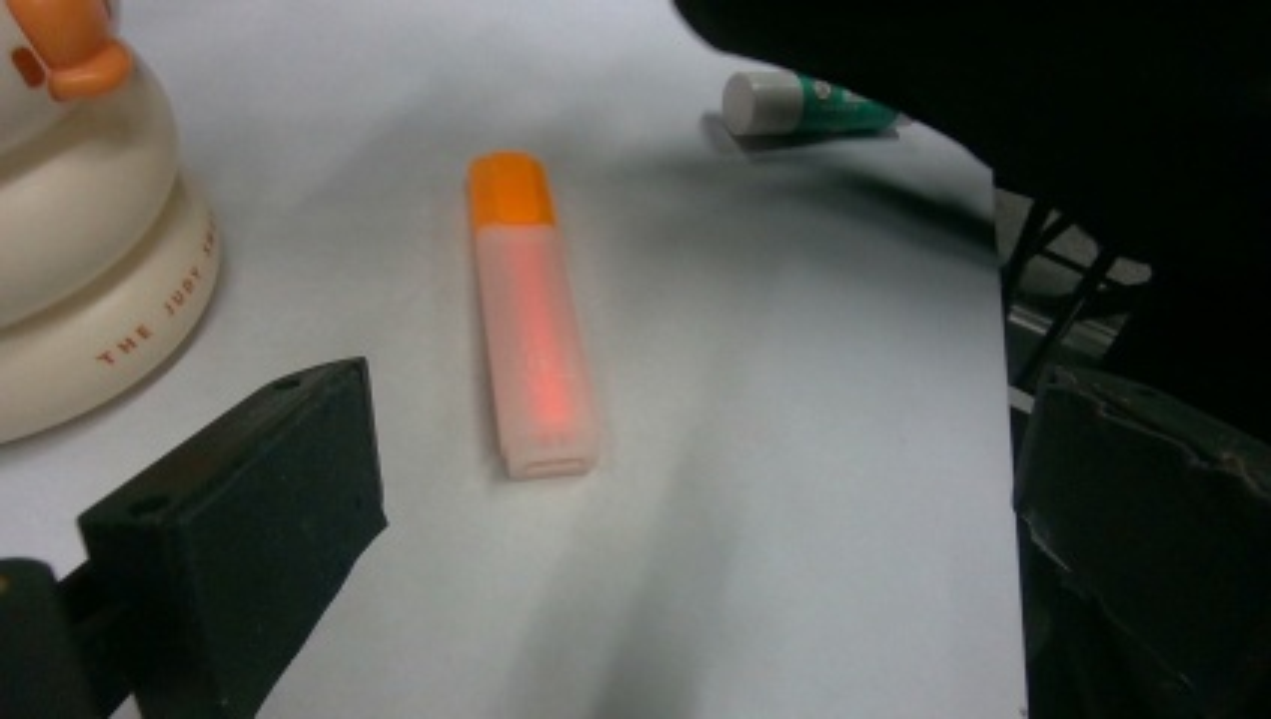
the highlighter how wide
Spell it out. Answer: Three centimetres
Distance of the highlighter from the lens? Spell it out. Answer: Eighteen centimetres
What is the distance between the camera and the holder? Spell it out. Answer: Thirteen centimetres
